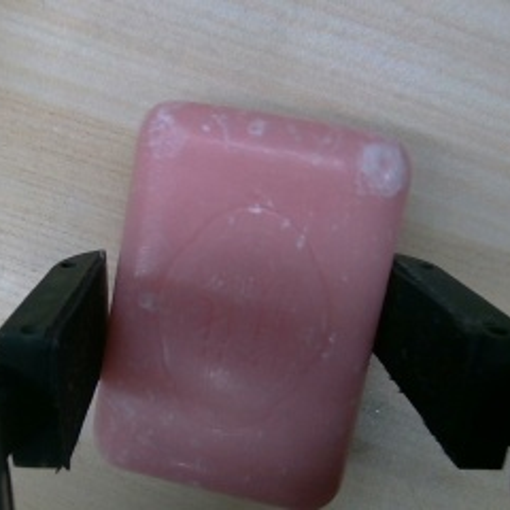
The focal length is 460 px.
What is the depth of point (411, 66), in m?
0.108
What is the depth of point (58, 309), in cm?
7.3
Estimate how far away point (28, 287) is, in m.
0.124
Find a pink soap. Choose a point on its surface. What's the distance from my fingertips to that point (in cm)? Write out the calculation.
Where the fingertips would meet: pixel (237, 281), depth ≈ 11.2 cm
Pink soap: pixel (268, 194), depth ≈ 7.6 cm
Forward = object depth - fingertip depth = 7.6 - 11.2 = -3.6 cm
Right of the fingertips ≈ 0.2 cm
Down from the fingertips ≈ -1.6 cm
Distance = √(forward² + right² + down²) = √((-3.6)² + 0.2² + (-1.6)²) = 3.9 cm
